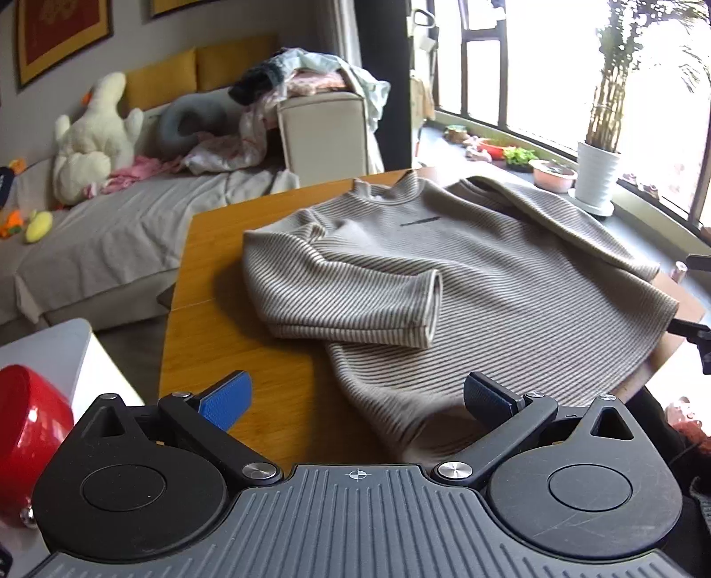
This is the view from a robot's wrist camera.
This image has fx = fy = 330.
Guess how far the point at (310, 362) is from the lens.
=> 10.0 in
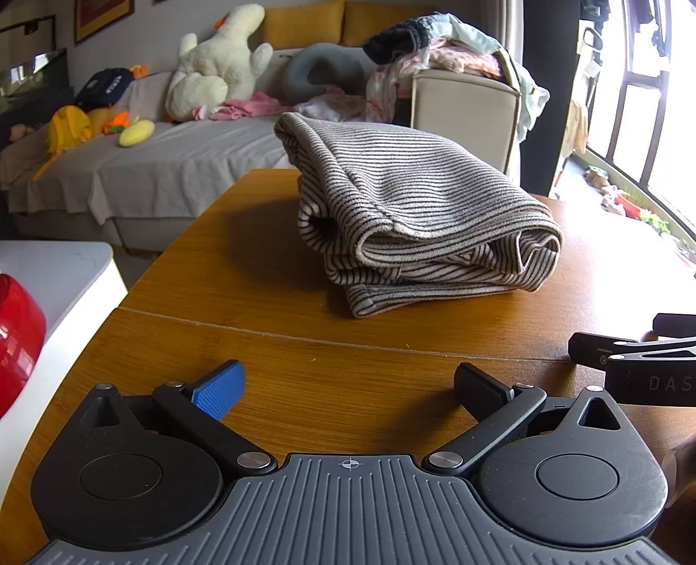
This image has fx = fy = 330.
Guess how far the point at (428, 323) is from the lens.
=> 7.3 in
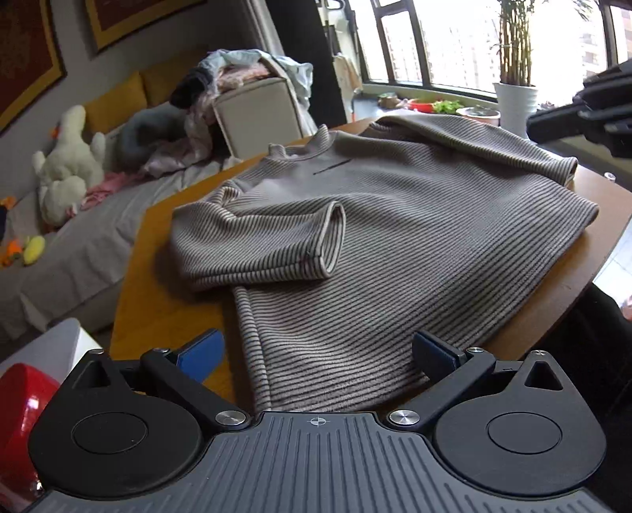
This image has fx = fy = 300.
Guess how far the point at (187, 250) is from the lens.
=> 10.2 in
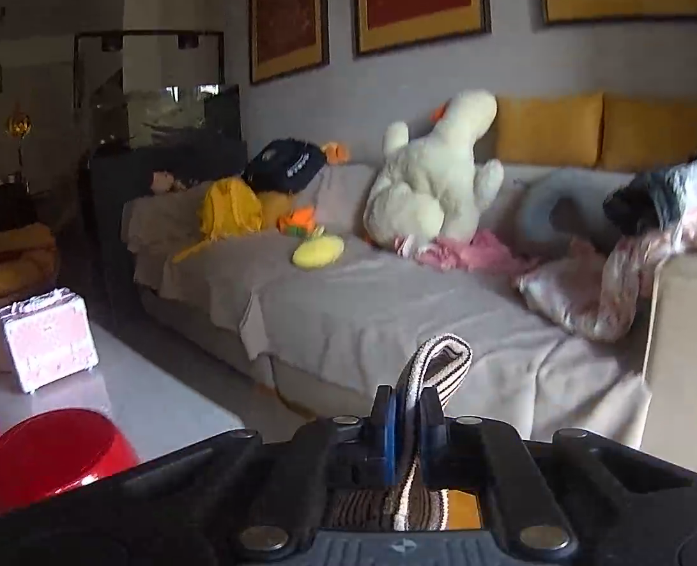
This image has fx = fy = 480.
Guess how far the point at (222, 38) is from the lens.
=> 109.3 in
